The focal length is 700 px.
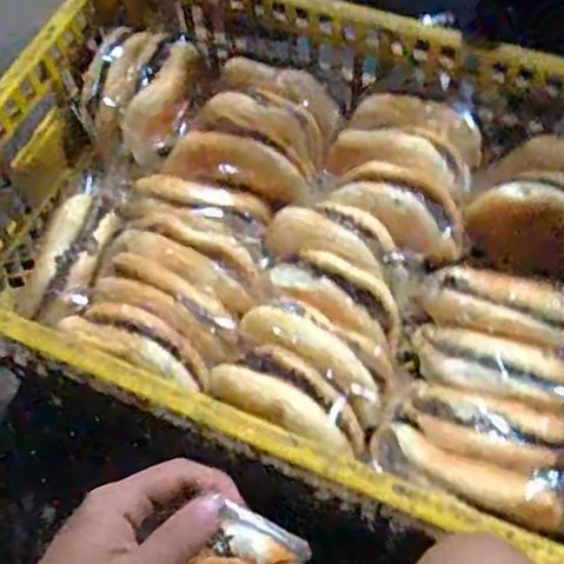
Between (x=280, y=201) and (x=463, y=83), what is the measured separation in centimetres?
21.6

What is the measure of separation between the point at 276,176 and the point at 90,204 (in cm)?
18.9

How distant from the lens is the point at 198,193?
2.272 ft

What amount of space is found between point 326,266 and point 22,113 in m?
0.34

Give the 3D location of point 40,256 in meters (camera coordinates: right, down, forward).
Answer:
(-0.227, -0.024, 0.658)

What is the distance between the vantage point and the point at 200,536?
31.2cm

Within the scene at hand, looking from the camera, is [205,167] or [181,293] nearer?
[181,293]

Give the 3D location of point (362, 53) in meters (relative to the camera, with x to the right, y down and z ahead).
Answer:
(0.083, -0.237, 0.727)

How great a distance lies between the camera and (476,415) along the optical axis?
1.845ft

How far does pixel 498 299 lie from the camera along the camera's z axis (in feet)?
2.02

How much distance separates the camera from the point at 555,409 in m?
0.56

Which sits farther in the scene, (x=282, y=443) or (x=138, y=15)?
(x=138, y=15)

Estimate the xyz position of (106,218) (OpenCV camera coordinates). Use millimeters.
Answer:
(-173, -63, 693)

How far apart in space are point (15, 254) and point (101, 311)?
0.631 feet

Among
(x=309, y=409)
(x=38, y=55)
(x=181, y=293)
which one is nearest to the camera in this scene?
(x=309, y=409)

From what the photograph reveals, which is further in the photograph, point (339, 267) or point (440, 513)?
point (339, 267)

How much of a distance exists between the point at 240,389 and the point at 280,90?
1.087ft

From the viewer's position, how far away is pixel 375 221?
0.66 meters

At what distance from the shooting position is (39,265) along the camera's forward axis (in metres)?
0.65

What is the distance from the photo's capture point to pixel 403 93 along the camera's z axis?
0.72 m

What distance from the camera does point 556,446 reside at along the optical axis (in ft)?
1.82

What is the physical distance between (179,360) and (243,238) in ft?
0.46

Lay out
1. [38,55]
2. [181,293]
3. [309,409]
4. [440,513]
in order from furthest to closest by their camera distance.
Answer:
1. [38,55]
2. [181,293]
3. [309,409]
4. [440,513]
